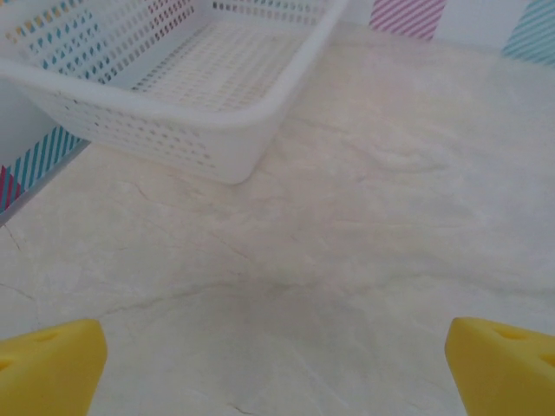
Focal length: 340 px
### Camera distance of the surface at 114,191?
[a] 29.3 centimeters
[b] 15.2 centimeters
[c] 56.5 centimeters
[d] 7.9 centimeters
[a]

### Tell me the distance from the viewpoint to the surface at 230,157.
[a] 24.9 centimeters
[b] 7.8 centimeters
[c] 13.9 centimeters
[a]

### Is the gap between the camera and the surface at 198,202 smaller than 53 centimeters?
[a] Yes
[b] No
[a]

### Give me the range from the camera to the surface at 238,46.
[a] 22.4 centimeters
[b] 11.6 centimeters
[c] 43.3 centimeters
[c]

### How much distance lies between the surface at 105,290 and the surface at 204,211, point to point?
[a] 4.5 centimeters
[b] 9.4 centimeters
[b]

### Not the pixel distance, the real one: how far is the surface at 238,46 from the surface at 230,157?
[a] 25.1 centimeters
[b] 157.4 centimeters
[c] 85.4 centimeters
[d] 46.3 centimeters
[a]

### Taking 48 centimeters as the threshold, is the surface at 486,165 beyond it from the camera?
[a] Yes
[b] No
[b]

